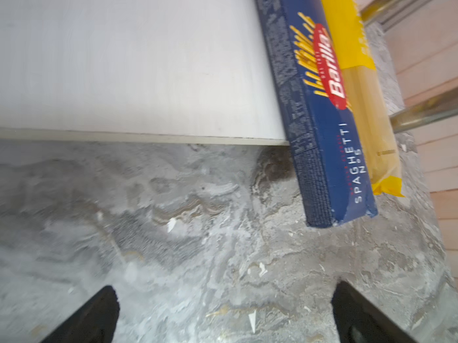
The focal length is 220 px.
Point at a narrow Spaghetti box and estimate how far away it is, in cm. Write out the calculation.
Position in the image: (321, 132)
Endpoints: (278, 99), (342, 84)
Span in pixels = sqrt((342 - 278)**2 + (99 - 84)**2) = 66 px
Real span ~ 6.1 cm
Distance = focal length * real span / span in pixels = 220 * 6.1 / 66 = 20.3 cm
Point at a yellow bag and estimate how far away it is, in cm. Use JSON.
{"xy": [363, 89], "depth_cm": 26.0}
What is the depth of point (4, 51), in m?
0.12
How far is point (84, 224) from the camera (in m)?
0.18
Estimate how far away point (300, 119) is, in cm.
20.1
